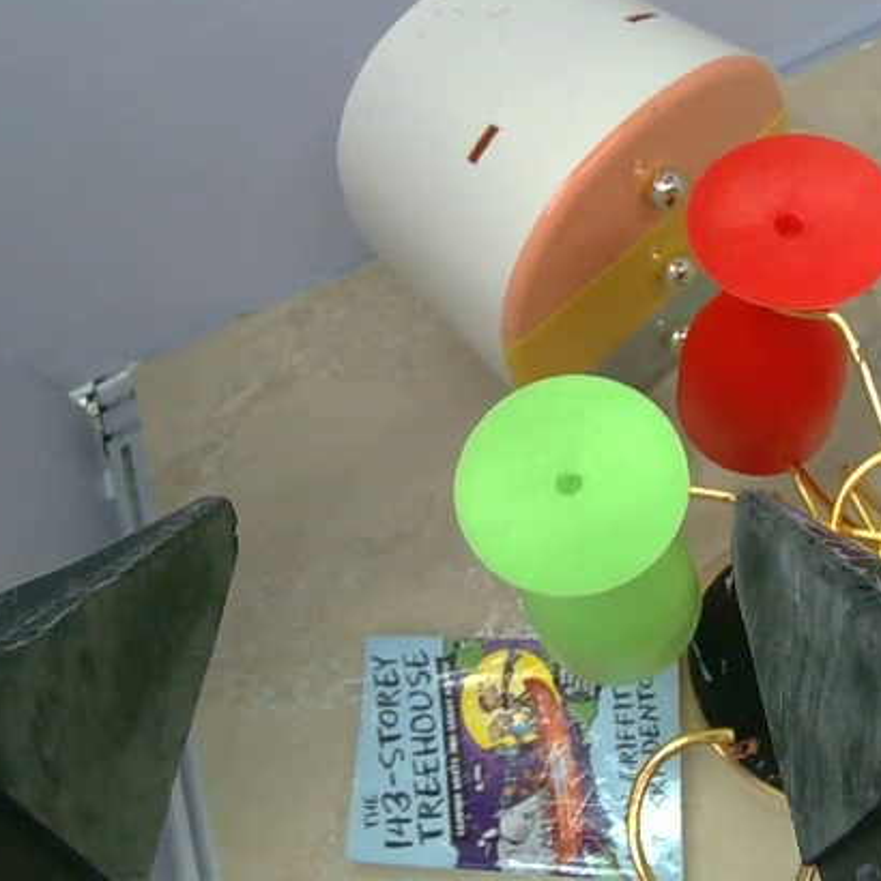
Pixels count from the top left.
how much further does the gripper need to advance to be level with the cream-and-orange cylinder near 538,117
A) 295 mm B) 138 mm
A
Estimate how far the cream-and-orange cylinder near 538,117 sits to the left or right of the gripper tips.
16 mm to the right
